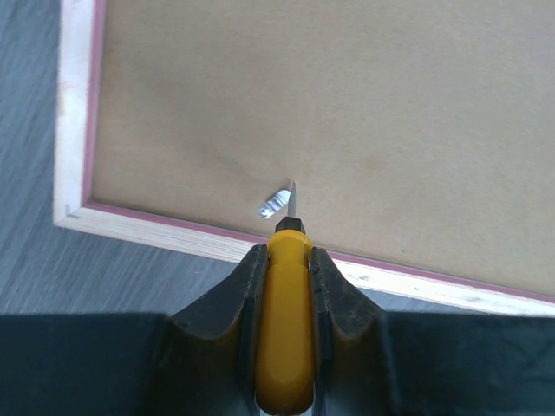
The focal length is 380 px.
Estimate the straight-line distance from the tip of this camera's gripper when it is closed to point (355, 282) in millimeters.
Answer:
95

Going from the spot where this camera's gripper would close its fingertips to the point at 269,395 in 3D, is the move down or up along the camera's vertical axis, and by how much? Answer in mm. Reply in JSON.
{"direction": "down", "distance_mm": 23}

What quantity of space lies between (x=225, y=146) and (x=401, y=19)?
11.4 centimetres

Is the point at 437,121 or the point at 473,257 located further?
the point at 473,257

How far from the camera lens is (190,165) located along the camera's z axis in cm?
21.8

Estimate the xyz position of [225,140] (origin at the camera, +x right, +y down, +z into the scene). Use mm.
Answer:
(-29, -38, 213)

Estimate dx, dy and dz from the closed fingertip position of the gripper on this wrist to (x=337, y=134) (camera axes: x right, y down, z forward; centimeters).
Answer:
(3.0, -6.0, 5.9)

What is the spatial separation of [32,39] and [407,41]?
0.198m

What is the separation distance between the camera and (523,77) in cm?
19.4

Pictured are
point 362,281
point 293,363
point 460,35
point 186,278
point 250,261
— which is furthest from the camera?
point 186,278

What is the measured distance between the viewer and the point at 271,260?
13.0cm

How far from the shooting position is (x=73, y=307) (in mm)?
255

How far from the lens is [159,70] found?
201mm

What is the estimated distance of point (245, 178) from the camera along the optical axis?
0.720 feet

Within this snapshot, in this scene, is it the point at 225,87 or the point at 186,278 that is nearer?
the point at 225,87

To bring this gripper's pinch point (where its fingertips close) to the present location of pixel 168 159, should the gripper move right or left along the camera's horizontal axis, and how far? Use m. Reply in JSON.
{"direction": "left", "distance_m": 0.066}

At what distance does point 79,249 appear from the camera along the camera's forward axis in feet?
0.793

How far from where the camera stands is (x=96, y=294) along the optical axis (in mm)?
251

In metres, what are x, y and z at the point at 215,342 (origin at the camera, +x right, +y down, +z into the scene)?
(-0.008, 0.018, 0.050)

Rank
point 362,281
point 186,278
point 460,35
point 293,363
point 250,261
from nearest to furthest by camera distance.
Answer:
1. point 293,363
2. point 250,261
3. point 460,35
4. point 362,281
5. point 186,278

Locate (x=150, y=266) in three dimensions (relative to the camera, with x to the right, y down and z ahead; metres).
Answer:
(-0.082, 0.038, 0.244)

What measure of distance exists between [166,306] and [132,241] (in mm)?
54

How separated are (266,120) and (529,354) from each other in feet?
0.620

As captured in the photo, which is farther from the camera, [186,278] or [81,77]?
[186,278]

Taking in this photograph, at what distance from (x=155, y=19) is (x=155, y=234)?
0.385 ft

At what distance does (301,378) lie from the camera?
8.3cm

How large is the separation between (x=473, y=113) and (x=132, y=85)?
186mm
